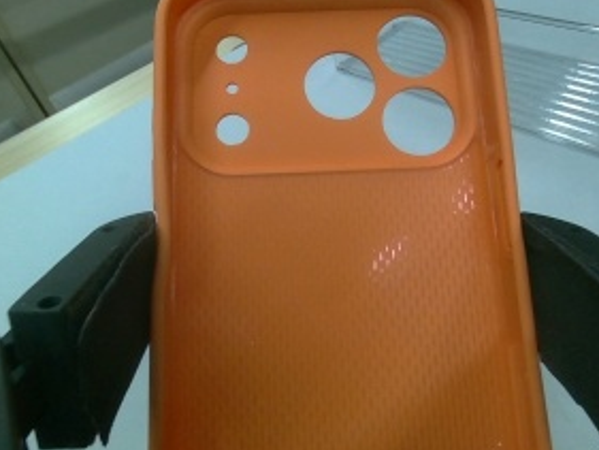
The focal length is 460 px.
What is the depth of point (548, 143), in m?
0.28
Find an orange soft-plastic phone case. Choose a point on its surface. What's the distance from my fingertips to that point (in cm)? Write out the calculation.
Where the fingertips would meet: pixel (330, 242), depth ≈ 11.4 cm
Orange soft-plastic phone case: pixel (344, 355), depth ≈ 9.0 cm
Ahead = object depth − fingertip depth = 9.0 − 11.4 = -2.4 cm
Right of the fingertips ≈ 0.1 cm
Down from the fingertips ≈ 2.0 cm
Distance = √(ahead² + right² + down²) = √((-2.4)² + 0.1² + 2.0²) = 3.1 cm
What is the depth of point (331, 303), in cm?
9.2
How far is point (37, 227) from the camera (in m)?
0.31
